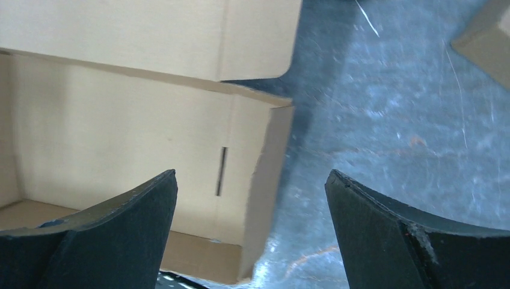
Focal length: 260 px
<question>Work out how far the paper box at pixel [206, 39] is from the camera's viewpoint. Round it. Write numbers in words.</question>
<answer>twenty centimetres</answer>
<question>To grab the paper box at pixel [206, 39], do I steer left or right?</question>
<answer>left</answer>
